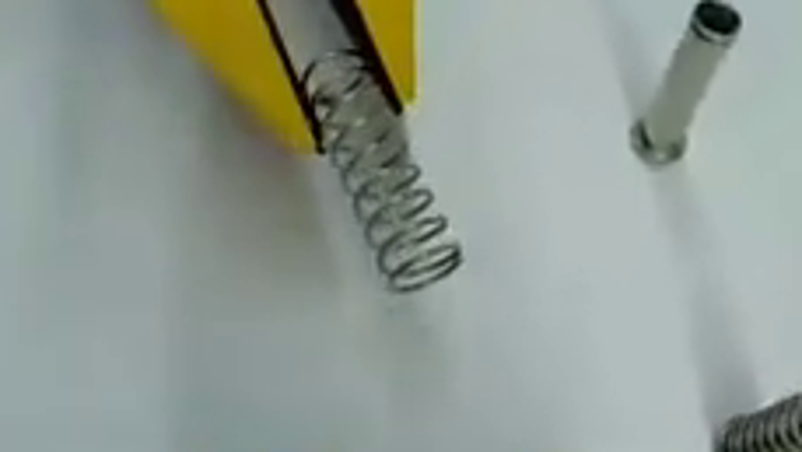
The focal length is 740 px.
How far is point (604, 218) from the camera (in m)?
0.195
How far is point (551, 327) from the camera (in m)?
0.181
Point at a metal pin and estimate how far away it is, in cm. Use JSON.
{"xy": [656, 134], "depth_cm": 19.6}
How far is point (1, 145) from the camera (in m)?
0.212
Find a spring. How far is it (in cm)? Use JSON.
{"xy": [362, 134], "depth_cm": 15.4}
